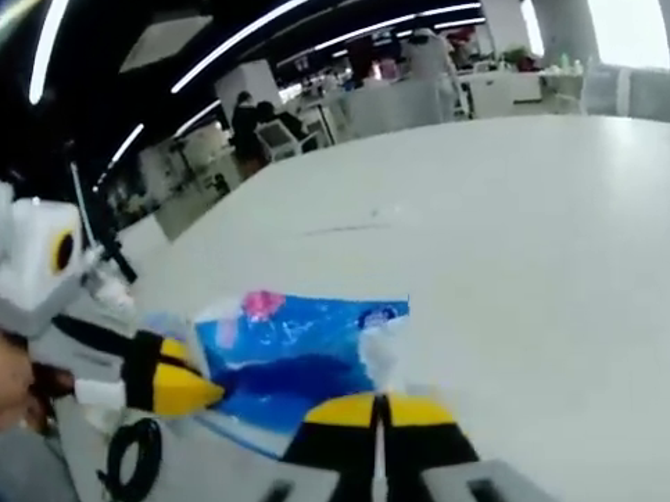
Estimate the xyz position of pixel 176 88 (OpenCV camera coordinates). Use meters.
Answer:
(-3.069, -3.036, 4.229)

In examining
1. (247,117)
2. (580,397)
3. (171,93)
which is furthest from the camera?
(171,93)

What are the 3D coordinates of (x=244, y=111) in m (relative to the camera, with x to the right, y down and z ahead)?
(-1.170, -1.730, 3.216)

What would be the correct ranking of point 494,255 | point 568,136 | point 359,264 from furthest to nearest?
1. point 568,136
2. point 359,264
3. point 494,255

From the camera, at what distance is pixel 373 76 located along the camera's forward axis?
7.512 feet

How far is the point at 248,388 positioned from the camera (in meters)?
0.156

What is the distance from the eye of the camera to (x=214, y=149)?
5.524 metres

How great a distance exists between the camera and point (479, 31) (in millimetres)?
3511

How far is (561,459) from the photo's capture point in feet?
0.317

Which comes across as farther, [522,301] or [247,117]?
[247,117]

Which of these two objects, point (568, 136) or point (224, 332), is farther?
point (568, 136)

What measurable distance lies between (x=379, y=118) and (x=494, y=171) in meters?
0.923

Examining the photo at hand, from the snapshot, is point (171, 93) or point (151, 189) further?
point (151, 189)

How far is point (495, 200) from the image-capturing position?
0.348 metres

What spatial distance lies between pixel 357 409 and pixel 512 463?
0.116 meters

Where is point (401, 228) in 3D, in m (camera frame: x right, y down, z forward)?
(0.088, -0.031, 0.376)

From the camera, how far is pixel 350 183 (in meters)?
0.598

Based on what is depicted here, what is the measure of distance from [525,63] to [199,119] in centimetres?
587.5

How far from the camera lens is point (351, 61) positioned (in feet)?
8.892

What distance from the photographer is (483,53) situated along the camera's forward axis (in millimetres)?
3694

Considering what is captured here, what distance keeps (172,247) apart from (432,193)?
750mm

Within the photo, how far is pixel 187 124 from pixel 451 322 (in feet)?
21.495

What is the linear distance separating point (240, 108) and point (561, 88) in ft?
11.803
